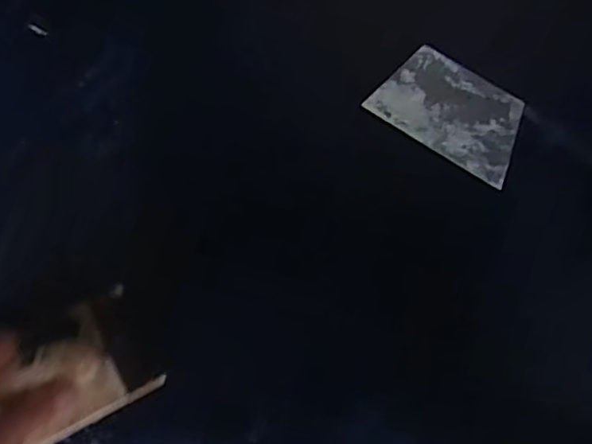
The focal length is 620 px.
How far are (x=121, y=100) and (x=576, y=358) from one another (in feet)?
1.52

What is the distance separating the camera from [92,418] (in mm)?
455

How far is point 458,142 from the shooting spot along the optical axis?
592mm

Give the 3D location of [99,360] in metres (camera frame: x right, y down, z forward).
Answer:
(-0.143, 0.101, 0.456)

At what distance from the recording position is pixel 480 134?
1.965 ft

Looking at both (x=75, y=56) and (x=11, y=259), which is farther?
(x=75, y=56)

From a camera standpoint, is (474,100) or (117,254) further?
(474,100)

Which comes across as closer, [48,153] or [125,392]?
[125,392]

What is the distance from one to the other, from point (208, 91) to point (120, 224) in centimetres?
15.8

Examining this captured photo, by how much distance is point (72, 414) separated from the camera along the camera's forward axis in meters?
0.45

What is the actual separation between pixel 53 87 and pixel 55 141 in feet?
0.18

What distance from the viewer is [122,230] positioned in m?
0.53

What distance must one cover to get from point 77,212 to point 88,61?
14.5cm

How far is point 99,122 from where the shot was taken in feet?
1.81

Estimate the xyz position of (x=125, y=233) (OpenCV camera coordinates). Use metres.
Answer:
(-0.145, 0.010, 0.532)

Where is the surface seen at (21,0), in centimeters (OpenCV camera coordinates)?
(-25.6, -20.7, 58.5)

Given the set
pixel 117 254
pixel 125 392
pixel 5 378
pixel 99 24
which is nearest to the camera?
pixel 5 378

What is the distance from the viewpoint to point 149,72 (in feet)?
1.87

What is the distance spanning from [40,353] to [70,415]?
6.5cm

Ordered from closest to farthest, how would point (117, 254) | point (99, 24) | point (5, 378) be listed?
point (5, 378) → point (117, 254) → point (99, 24)

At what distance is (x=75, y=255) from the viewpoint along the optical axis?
512 millimetres

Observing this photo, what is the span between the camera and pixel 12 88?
551 millimetres

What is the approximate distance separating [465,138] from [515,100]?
0.243 feet
